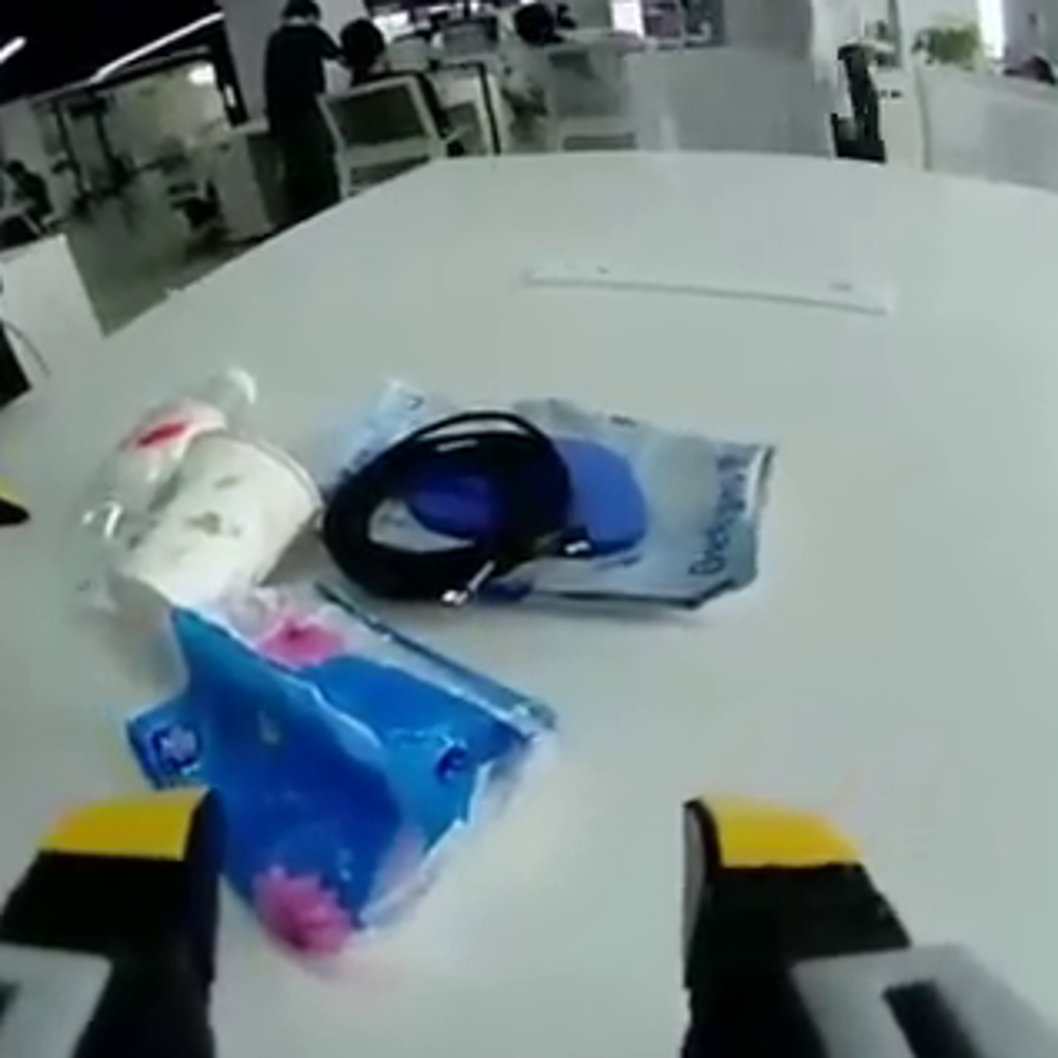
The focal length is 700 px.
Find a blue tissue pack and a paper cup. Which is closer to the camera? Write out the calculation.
Blue tissue pack: pixel (348, 745), depth ≈ 20.0 cm
Paper cup: pixel (235, 505), depth ≈ 27.8 cm
Depths: 20.0 < 27.8
Closer to the camera: blue tissue pack
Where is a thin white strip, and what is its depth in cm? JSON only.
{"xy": [15, 45], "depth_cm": 389.4}
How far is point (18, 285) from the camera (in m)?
1.717
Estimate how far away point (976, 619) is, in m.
0.212
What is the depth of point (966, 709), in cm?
18.5
